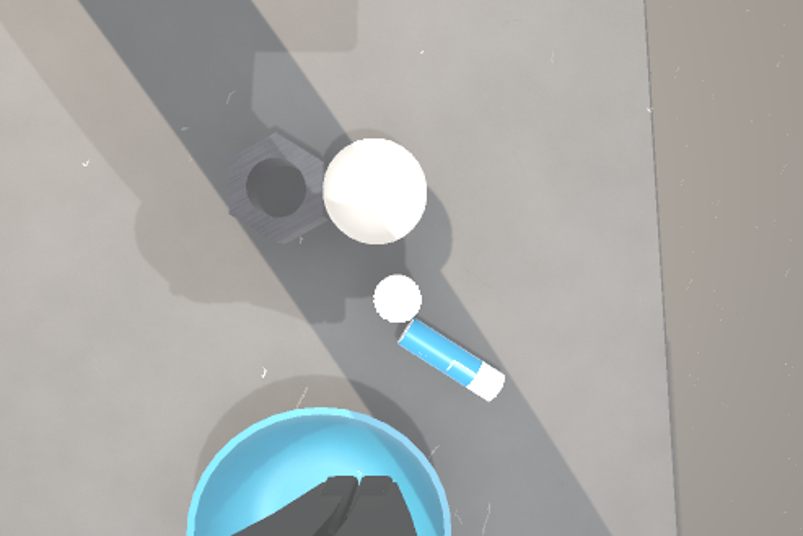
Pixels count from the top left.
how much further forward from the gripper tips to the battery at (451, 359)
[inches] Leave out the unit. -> 4.7
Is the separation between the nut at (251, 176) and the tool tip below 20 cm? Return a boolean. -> true
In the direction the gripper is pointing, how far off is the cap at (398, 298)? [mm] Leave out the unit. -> 110
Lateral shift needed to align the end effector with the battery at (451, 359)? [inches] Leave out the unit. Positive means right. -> 1.0
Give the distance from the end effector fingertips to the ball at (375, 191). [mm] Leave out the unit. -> 124
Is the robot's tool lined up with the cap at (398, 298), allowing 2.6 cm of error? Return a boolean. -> false
